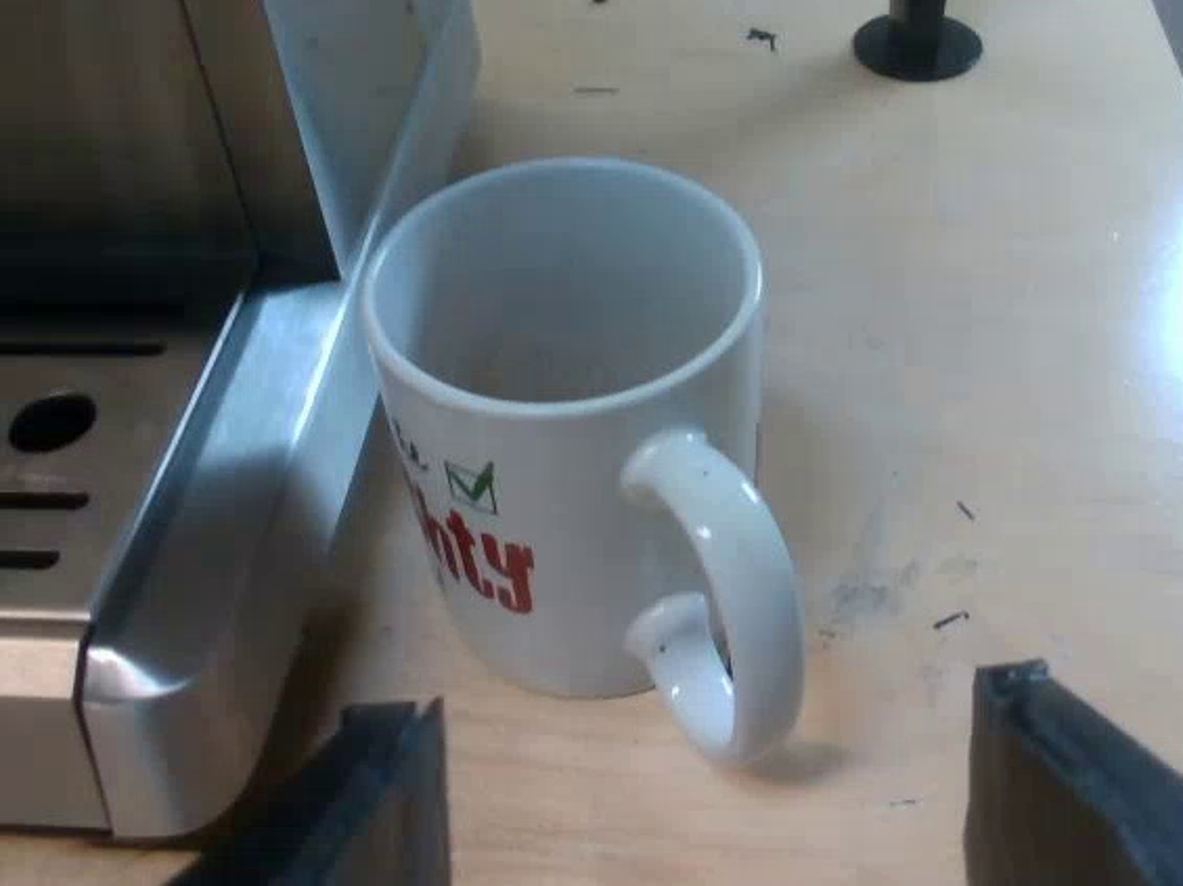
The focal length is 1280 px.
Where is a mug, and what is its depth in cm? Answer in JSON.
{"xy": [549, 457], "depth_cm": 24.3}
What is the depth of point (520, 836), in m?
0.281
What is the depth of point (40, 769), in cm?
25.9
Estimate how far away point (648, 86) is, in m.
0.492
